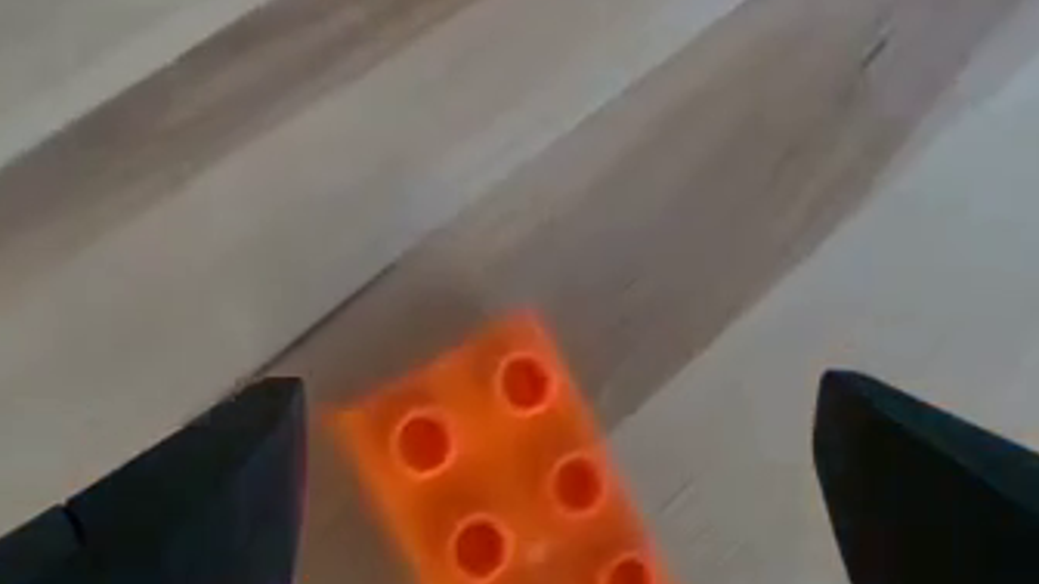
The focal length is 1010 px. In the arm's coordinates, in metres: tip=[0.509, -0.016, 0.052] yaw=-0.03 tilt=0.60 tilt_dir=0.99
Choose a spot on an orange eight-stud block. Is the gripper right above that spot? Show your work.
Orange eight-stud block: pixel (474, 440)
Going straight down, the gripper lands at: (473, 407)
Error right in the picture ≈ 0.000 m
Error up in the picture ≈ -0.004 m
Picture right, in the arm's axes = (cos(yaw), sin(yaw)) = (cos(-0.03), sin(-0.03)) = (1.000, -0.030)
Picture up, in the arm's axes = (-sin(yaw), cos(yaw)) = (0.030, 1.000)
Move = error right × picture right + error up × picture up = 0.000 × (1.000, -0.030) + (-0.004) × (0.030, 1.000) = (0.000, -0.004) m
New position = tip + move = (0.509, -0.016) + (0.000, -0.004) = (0.509, -0.020) m
Length of the move = √(0.000² + (-0.004)²) = 0.004 m
Lined up (within 0.02 m)? 0.004 < 0.02, so yes
